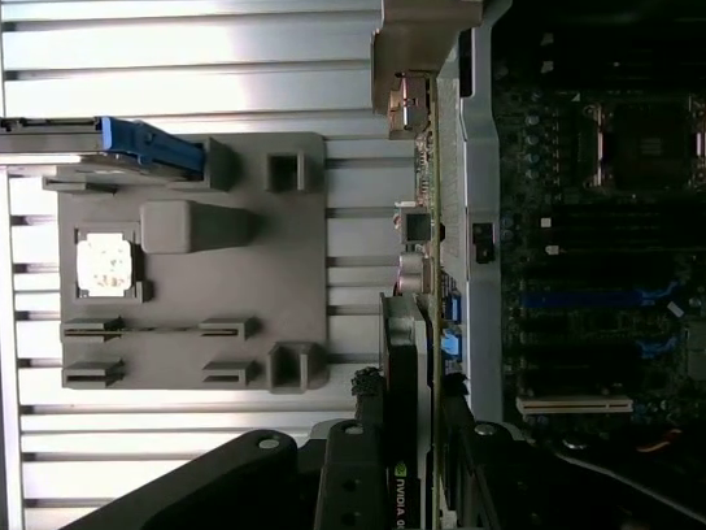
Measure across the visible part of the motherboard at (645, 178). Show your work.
True span ≈ 30.1 cm
Edges: (645, 30), (645, 424)
Apparent span = 424 - 30 = 394 px
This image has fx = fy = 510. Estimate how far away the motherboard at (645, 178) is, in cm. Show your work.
Distance = focal length · true span / apparent span = 510 · 30.1 / 394 = 39.0 cm
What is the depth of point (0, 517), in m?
0.433
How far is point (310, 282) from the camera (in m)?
0.412
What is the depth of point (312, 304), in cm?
41.2
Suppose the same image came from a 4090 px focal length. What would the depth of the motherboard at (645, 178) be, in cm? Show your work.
Distance = focal length · true span / apparent span = 4090 · 30.1 / 394 = 312.5 cm
